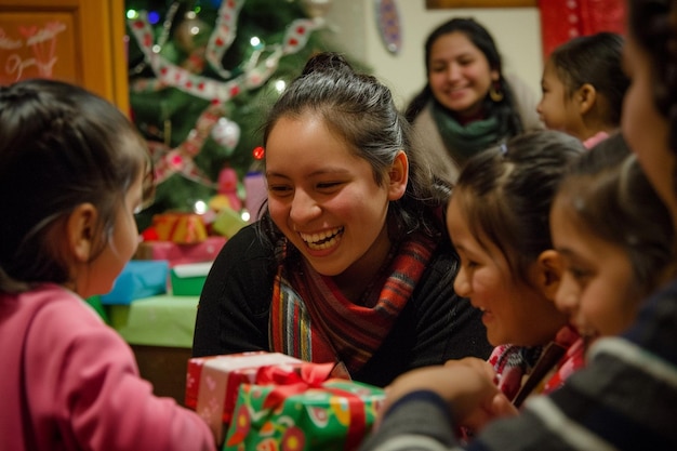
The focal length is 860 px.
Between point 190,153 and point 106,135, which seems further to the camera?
point 190,153

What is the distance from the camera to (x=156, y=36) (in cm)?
401

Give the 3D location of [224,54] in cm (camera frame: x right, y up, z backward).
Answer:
(-55, 83, -414)

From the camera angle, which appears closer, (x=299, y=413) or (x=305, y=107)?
(x=299, y=413)

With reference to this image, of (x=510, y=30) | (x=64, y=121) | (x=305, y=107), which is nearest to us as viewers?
(x=64, y=121)

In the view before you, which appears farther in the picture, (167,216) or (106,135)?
(167,216)

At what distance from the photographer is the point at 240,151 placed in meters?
4.05

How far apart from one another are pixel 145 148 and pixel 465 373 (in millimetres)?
524

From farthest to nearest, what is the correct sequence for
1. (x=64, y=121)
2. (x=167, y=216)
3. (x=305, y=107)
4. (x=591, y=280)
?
(x=167, y=216) → (x=305, y=107) → (x=64, y=121) → (x=591, y=280)

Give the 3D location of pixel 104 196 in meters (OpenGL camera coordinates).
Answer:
(-0.29, 0.04, -1.05)

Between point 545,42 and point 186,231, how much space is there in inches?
97.0

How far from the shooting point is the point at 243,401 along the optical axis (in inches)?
39.4

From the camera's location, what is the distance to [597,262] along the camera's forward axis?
0.80 m

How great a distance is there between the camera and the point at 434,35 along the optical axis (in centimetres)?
373

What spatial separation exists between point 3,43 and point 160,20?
0.79 metres

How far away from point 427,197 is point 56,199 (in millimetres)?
859

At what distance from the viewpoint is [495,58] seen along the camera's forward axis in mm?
3672

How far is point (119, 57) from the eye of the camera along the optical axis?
11.9ft

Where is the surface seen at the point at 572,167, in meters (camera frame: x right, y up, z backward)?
(0.25, 0.06, -0.90)

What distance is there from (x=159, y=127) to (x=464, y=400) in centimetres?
339

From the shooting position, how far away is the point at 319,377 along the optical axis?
105 cm

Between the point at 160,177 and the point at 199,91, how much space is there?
1.44 feet

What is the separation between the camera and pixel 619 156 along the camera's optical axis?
83 cm
